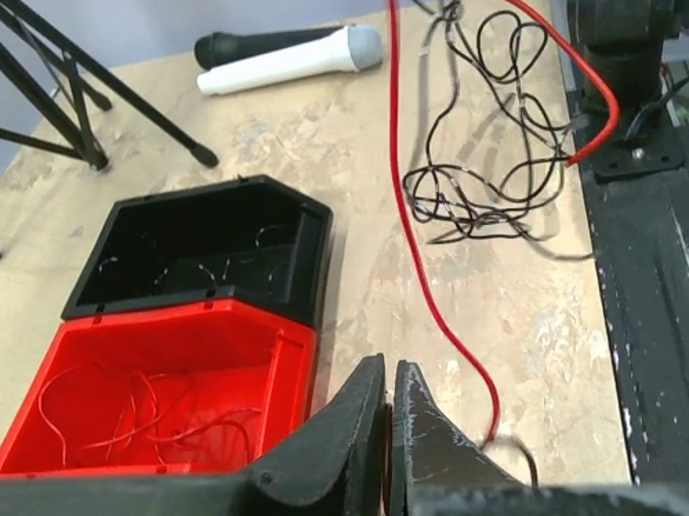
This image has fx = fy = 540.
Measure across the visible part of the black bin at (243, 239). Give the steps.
Real span ≈ 18.4 cm
Edges: (96, 246), (328, 252)
Span in the image = √((328 − 96)² + (252 − 246)²) = 232 px
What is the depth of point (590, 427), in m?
0.337
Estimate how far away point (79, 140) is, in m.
0.592
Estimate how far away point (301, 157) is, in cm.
56.0
